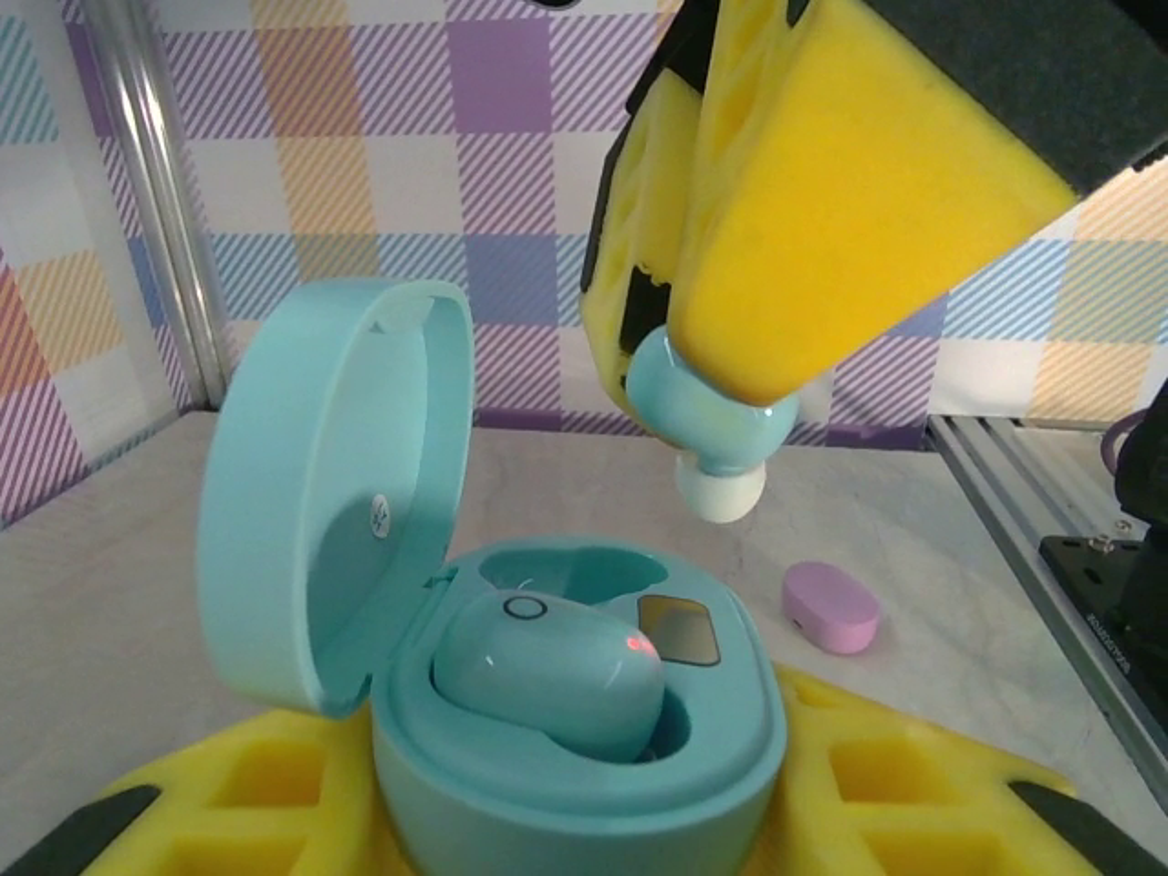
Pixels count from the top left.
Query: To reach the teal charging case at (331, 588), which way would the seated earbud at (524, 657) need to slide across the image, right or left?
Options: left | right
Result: left
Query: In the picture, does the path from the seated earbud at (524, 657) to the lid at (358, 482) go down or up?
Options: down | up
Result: up
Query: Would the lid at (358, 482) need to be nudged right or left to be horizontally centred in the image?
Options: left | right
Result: right
